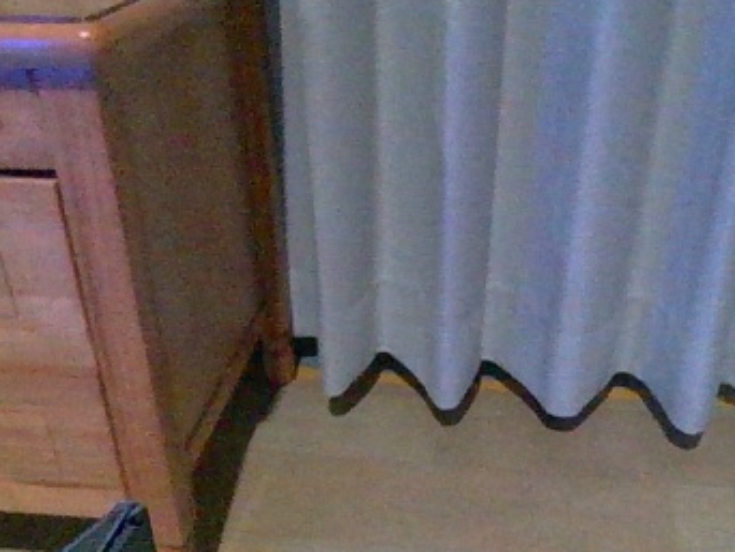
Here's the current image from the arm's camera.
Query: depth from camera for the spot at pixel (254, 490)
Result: Looks like 884 mm.
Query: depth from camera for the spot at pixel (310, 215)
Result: Looks like 933 mm.
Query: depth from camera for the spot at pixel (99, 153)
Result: Looks like 515 mm.
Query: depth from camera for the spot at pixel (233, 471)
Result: Looks like 913 mm.
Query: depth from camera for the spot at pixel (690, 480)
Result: Looks like 869 mm.
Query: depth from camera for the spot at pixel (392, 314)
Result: Looks like 966 mm.
